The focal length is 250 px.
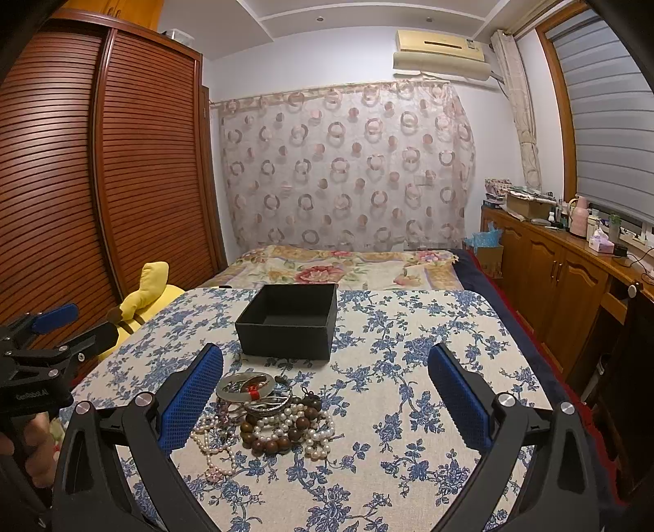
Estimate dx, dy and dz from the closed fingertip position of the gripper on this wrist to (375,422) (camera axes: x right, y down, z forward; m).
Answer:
(0.051, 0.117, 0.100)

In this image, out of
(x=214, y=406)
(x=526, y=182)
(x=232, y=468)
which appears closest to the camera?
(x=232, y=468)

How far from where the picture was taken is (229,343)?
1.236 ft

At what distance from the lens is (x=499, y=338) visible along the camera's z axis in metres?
0.32

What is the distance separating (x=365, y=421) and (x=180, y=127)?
1470 millimetres

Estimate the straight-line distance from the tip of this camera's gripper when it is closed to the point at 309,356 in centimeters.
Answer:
21.4

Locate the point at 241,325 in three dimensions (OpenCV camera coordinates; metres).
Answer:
(-0.114, 0.066, 0.323)

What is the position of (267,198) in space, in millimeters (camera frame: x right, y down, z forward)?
(-541, -726, 2232)

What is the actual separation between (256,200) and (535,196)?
232.0cm

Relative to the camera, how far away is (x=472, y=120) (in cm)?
164.8

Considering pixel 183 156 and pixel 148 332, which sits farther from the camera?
pixel 183 156

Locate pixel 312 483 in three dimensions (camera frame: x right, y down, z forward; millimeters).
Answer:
(-12, 186, 169)

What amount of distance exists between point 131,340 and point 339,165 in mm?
2047

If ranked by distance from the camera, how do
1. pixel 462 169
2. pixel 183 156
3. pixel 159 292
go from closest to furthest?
1. pixel 159 292
2. pixel 183 156
3. pixel 462 169

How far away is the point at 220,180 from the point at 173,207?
128.1 cm

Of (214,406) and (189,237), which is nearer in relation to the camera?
(214,406)

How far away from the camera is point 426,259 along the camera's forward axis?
1382 mm

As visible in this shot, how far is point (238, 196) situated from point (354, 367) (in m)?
2.32

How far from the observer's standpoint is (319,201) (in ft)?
7.16

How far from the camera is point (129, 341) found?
37.1 cm

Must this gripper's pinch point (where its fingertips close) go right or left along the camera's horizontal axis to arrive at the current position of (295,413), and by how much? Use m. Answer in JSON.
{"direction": "left", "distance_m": 0.033}

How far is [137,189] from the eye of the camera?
812 mm

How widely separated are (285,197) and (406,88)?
4.954 ft

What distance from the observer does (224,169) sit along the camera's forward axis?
85.25 inches

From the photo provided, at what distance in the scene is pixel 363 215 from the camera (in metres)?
2.17

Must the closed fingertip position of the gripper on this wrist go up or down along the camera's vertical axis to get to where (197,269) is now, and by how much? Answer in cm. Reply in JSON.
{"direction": "up", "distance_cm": 7.2}

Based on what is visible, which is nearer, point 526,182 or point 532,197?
point 532,197
